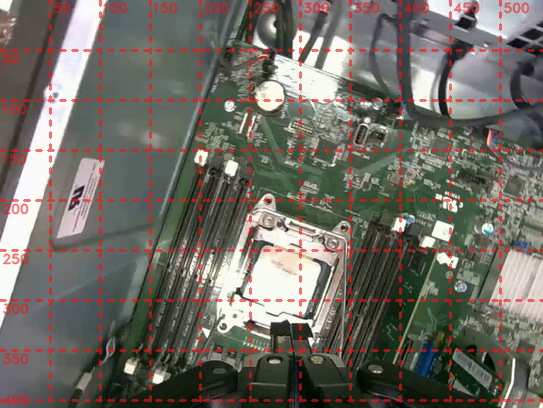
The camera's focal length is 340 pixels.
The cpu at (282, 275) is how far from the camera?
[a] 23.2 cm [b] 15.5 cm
a
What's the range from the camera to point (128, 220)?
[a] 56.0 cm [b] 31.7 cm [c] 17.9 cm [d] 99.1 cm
c
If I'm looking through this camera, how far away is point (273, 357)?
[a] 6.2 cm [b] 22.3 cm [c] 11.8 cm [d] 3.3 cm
c
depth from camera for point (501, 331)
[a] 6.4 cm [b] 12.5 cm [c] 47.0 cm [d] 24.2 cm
d
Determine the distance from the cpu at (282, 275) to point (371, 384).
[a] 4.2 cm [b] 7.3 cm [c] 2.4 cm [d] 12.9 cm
d
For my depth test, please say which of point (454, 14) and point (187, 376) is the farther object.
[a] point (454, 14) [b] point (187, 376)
a
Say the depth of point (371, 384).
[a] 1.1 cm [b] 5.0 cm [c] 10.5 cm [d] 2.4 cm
c
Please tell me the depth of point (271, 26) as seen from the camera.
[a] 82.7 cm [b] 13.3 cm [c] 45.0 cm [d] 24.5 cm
d
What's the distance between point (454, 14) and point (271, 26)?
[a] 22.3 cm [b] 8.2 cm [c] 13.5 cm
c
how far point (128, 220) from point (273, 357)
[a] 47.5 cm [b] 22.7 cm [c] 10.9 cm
c
